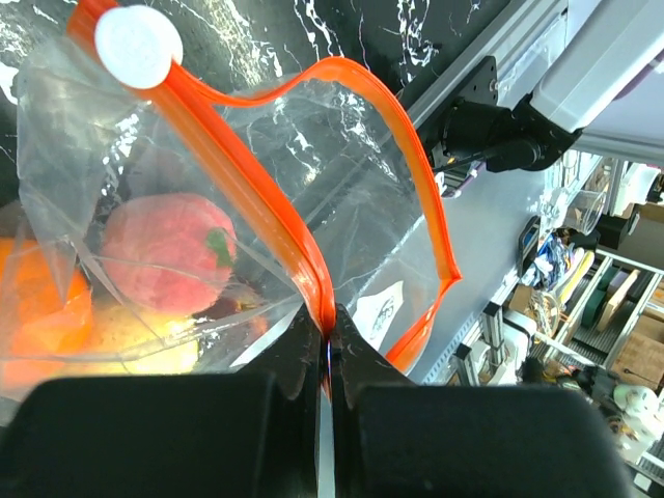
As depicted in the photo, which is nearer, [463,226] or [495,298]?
[463,226]

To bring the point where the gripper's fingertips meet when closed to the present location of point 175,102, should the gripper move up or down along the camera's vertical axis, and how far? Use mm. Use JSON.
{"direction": "up", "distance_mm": 62}

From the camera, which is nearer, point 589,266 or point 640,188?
point 640,188

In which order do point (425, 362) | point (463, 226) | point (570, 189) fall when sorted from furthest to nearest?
point (570, 189)
point (425, 362)
point (463, 226)

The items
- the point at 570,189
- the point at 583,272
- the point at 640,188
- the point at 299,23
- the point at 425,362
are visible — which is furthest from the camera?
the point at 583,272

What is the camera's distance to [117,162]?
240 mm

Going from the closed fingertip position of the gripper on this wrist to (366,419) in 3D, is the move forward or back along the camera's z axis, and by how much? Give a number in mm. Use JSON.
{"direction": "back", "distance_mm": 116}

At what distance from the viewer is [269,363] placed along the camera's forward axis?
0.085 metres

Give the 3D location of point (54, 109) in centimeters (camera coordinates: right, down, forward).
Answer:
(-15.2, -7.8, 21.7)

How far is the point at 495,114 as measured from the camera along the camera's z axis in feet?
1.390

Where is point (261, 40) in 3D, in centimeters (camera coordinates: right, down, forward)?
(-5.1, -15.1, 28.7)

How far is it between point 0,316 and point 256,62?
0.222 metres

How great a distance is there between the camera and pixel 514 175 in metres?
0.679

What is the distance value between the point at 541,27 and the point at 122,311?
2.070 feet

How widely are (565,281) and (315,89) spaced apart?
144.06 inches

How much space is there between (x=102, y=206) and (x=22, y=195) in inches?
1.56

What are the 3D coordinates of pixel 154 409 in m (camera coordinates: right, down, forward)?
(-0.014, 0.012, 0.032)

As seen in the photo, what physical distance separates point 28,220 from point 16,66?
0.078 m

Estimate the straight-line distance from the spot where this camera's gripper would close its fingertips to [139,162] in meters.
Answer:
0.167

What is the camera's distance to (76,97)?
0.727ft

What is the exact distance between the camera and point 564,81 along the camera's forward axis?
335 millimetres

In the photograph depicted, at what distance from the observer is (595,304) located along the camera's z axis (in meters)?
3.679

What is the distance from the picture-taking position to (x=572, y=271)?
11.178 ft

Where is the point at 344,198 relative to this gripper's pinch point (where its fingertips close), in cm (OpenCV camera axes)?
(1.3, -7.5, 26.4)

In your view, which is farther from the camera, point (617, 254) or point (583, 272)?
point (617, 254)

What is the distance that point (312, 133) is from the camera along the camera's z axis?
0.353 metres

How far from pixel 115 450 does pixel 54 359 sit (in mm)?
227
